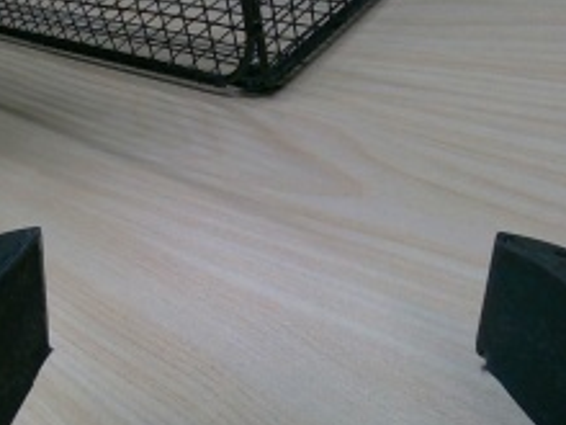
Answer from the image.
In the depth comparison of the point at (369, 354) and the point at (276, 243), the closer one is the point at (369, 354).
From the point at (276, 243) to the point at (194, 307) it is 3.3 cm.
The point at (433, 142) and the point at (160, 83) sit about 12.8 cm from each other.
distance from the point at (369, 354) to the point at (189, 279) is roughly 5.8 cm
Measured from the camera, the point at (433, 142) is 20.1 cm away.
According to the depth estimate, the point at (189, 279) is 17.0 cm from the camera.
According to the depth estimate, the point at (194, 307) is 16.2 cm from the camera.
